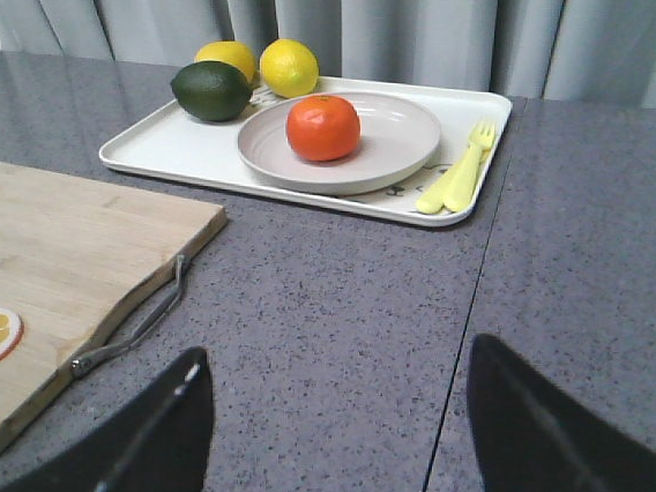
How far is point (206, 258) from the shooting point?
1.453ft

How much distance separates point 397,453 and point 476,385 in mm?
198

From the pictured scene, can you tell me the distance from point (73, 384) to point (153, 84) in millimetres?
535

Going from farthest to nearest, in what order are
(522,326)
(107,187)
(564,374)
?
(107,187) → (522,326) → (564,374)

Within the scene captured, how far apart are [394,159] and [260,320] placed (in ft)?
0.773

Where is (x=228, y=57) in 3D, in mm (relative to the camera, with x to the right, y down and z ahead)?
(-120, -227, 680)

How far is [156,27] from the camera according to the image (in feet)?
2.659

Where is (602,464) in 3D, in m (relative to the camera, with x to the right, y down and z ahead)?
(0.034, 0.027, 0.070)

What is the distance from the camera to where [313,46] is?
0.773 metres

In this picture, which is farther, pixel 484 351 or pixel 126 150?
pixel 126 150

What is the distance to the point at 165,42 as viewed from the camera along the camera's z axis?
0.819 metres

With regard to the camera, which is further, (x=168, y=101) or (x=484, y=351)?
(x=168, y=101)

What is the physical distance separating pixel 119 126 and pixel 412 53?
0.372m

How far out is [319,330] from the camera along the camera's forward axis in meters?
0.368

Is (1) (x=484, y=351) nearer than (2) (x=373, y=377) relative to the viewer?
Yes

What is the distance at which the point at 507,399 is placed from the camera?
9.3cm

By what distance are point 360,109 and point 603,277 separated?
347mm

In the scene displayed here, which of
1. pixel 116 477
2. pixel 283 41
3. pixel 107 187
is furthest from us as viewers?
pixel 283 41

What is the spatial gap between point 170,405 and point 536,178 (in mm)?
464

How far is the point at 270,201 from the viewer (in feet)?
1.669

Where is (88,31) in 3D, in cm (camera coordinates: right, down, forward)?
(-35.5, -31.8, 84.6)

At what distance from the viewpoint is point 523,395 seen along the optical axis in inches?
3.50

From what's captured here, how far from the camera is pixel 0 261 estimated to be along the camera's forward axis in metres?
0.442
